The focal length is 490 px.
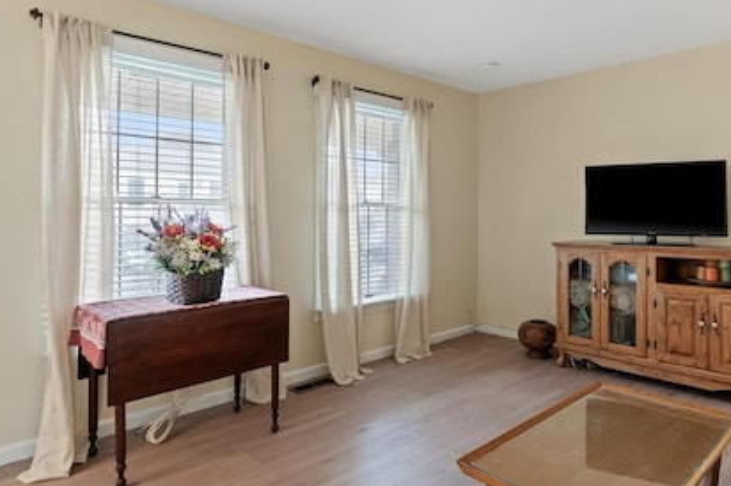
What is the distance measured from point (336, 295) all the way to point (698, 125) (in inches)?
116

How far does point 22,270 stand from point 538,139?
400cm

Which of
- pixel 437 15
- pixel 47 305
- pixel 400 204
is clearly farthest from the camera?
pixel 400 204

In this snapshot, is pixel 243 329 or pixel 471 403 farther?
pixel 471 403

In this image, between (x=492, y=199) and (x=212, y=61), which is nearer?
(x=212, y=61)

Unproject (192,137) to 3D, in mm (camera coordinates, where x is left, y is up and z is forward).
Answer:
(1053, 650, 2969)

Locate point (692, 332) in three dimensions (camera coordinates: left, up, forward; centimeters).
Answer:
(-217, -59, 322)

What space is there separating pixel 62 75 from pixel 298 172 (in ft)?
4.94

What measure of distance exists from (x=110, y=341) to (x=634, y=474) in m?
2.11

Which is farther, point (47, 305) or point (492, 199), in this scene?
point (492, 199)

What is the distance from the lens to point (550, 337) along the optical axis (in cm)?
404

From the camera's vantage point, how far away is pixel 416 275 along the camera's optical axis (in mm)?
4251

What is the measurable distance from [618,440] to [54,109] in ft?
9.57

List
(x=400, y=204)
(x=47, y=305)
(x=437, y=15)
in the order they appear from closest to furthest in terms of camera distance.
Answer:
(x=47, y=305) < (x=437, y=15) < (x=400, y=204)

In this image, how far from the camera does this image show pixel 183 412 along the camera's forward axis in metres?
3.01

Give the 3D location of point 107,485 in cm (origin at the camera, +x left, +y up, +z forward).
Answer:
(116, -108, 228)

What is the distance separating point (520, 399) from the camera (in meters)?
3.22

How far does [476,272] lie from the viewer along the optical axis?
4.97 m

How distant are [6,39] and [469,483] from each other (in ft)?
9.93

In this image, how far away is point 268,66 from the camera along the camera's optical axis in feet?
10.6

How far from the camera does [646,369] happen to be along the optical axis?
11.4 feet

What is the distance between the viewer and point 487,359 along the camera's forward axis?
409cm

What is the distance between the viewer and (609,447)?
1.82m
